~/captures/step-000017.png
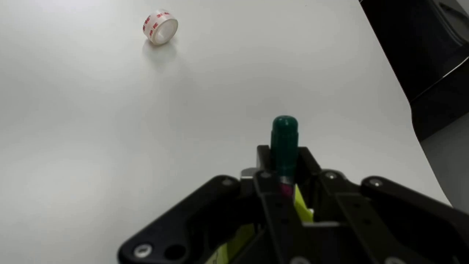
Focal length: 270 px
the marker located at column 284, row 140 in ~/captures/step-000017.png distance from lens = 15.8 cm
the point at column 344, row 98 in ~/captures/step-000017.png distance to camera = 48.5 cm
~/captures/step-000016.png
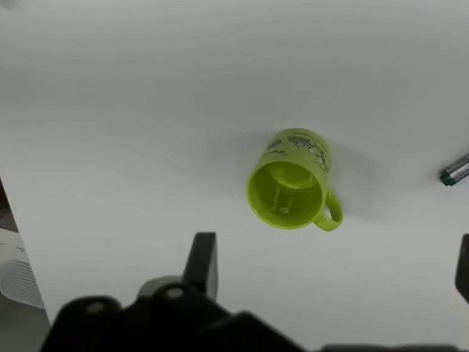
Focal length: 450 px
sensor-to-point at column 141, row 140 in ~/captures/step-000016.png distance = 61.6 cm
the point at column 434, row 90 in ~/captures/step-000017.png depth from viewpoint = 61.8 cm
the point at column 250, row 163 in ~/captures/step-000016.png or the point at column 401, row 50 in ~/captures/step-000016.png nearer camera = the point at column 401, row 50 in ~/captures/step-000016.png
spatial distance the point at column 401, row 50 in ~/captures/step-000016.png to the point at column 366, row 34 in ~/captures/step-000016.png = 4.1 cm
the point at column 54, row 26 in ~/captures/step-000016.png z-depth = 57.3 cm
